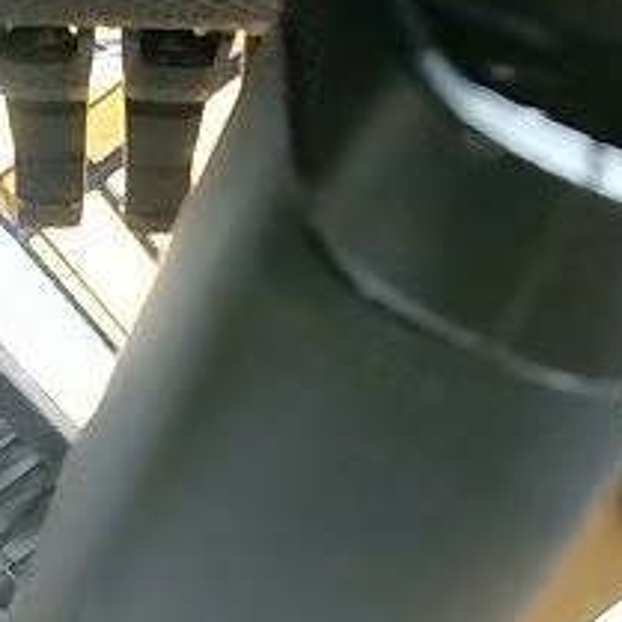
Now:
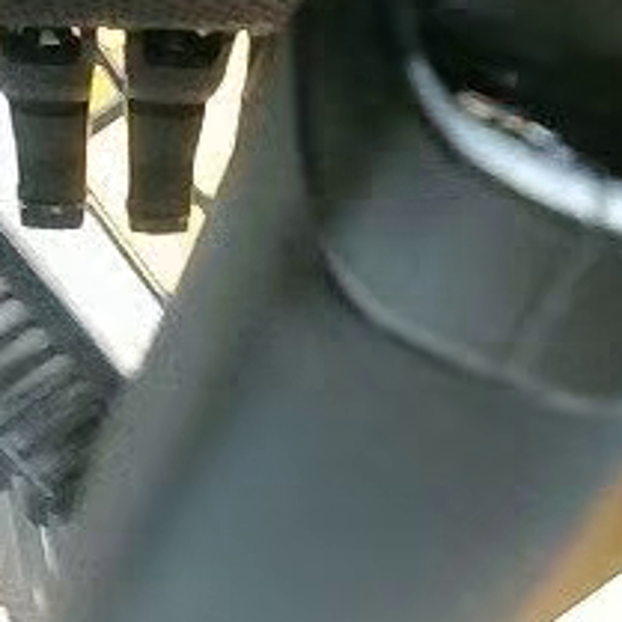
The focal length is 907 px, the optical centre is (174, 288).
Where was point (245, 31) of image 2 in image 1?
on the gripper
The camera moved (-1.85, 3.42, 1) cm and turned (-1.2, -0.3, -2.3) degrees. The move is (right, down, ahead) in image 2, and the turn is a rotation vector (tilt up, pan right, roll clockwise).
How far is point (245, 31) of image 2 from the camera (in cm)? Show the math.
In image 1: it moves with the camera, so can't triangulate
Estimated depth ≈ 7.7 cm
